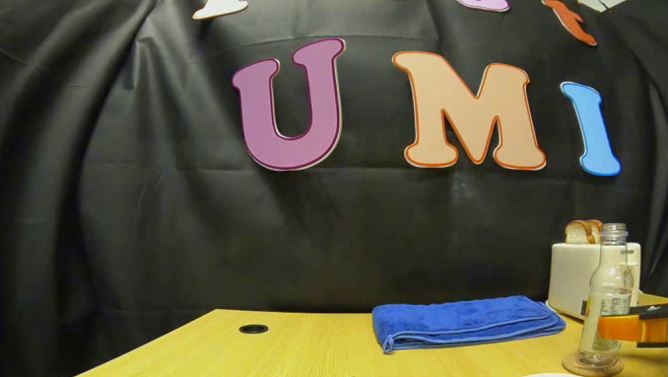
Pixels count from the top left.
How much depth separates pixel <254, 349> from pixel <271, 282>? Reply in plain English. Taking pixel <254, 349> as the reference, pixel <271, 282> is farther away by 10.0 inches.
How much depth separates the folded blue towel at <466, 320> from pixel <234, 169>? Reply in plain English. Taking the folded blue towel at <466, 320> as the reference, pixel <234, 169> is farther away by 8.2 inches.
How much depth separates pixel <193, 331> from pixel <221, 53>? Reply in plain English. Taking pixel <193, 331> as the reference, pixel <221, 53> is farther away by 10.5 inches.
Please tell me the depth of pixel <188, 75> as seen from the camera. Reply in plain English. Pixel <188, 75> lies at roughly 27.5 inches from the camera.
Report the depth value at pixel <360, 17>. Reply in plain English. Looking through the camera, pixel <360, 17> is about 28.0 inches away.
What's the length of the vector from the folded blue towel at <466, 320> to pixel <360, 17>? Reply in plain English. A straight line from the folded blue towel at <466, 320> to pixel <360, 17> would be 32.1 inches long.
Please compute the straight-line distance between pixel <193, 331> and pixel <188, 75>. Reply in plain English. Going straight from pixel <193, 331> to pixel <188, 75> covers 26.4 inches.
